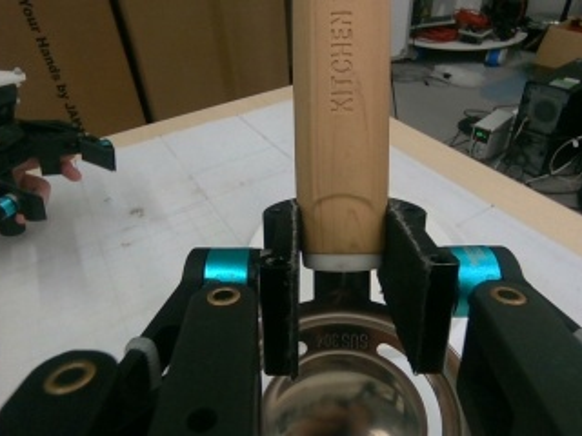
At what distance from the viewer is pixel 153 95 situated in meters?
1.862

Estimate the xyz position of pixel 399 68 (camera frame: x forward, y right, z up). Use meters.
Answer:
(2.750, 0.761, 1.054)

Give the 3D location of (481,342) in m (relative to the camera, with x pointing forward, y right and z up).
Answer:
(0.061, 0.030, -0.020)

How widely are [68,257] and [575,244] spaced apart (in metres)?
0.510

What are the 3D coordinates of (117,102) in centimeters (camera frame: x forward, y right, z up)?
(188.2, -82.0, 54.7)

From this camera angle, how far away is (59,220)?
458 millimetres

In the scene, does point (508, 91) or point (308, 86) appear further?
point (508, 91)

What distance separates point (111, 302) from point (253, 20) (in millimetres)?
1894

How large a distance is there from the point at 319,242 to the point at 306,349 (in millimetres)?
24

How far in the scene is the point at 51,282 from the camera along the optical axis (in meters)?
0.381

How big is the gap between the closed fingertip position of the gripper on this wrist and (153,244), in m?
0.340

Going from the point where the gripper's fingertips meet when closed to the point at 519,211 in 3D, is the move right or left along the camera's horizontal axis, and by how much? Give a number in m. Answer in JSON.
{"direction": "right", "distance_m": 0.243}

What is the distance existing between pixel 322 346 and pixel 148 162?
518mm

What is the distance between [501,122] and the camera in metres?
1.627

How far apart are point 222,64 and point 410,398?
2.078 metres

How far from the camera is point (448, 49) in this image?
289.6 centimetres

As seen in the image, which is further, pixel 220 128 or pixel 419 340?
pixel 220 128

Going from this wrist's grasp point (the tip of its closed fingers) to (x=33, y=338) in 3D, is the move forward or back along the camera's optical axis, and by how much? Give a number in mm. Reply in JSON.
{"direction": "forward", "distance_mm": 219}

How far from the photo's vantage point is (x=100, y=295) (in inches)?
14.32

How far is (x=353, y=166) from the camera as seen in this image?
0.080 m

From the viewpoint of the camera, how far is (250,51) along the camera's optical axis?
2005 millimetres

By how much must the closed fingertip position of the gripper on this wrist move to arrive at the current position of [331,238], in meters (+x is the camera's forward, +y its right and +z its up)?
(-0.029, -0.003, 0.002)

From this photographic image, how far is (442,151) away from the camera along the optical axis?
0.547m

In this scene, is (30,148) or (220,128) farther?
(220,128)

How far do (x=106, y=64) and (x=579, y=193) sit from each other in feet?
6.652

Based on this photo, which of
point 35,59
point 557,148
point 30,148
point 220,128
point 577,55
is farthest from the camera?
point 577,55

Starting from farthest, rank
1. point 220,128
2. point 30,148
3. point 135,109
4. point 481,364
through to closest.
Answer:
point 135,109 → point 220,128 → point 30,148 → point 481,364
